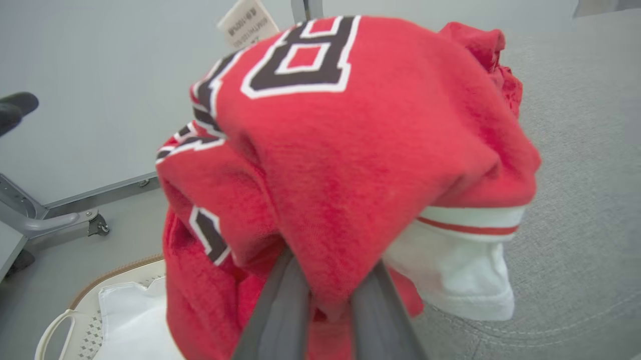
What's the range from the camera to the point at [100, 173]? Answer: 0.753 m
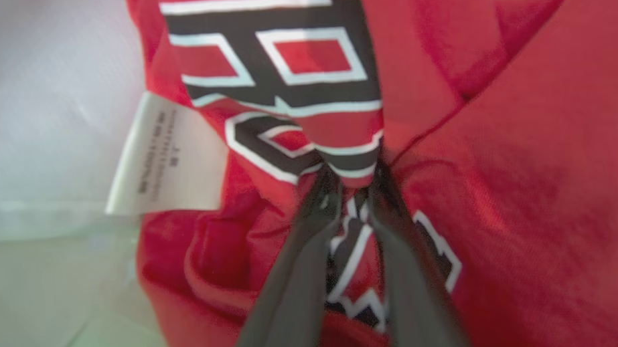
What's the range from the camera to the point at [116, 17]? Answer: 0.184 m
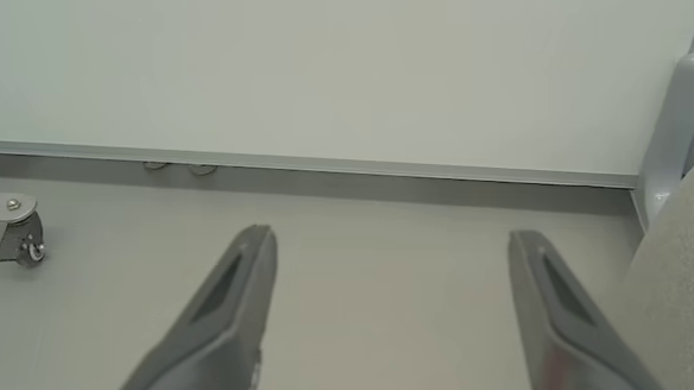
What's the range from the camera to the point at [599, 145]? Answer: 0.647 m
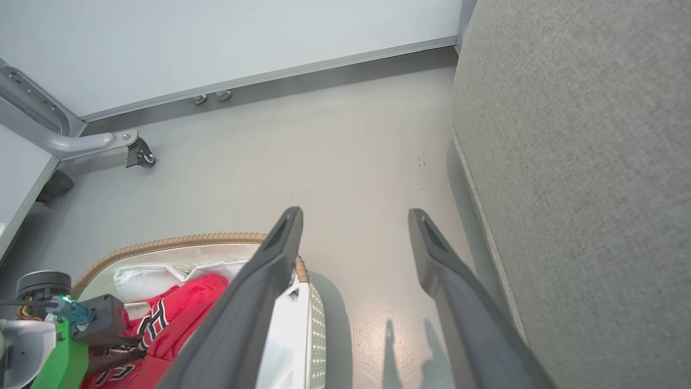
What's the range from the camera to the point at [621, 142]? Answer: 0.121 m
